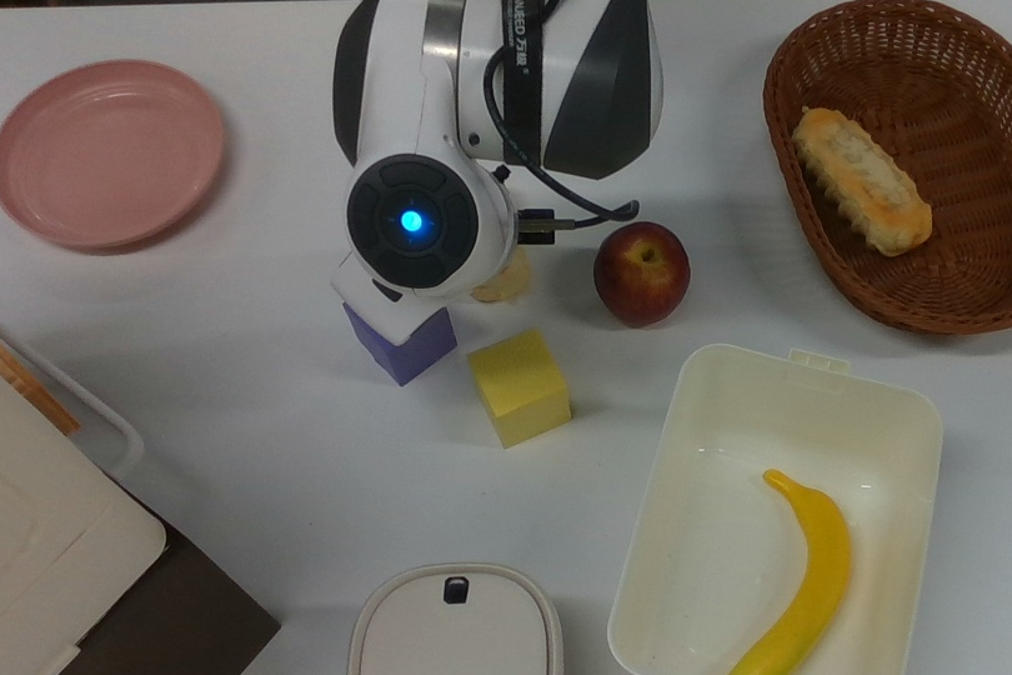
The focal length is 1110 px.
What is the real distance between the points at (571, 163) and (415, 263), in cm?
11.2
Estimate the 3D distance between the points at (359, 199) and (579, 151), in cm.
12.7
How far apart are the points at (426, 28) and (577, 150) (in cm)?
10.3
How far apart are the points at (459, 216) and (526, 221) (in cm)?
25.8
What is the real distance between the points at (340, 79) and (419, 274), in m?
0.12
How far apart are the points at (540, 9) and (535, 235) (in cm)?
26.1
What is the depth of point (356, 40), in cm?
61.0
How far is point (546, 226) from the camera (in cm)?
85.0
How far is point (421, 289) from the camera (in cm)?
60.7
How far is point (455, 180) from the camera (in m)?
0.58
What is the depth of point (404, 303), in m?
0.73
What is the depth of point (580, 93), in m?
0.61
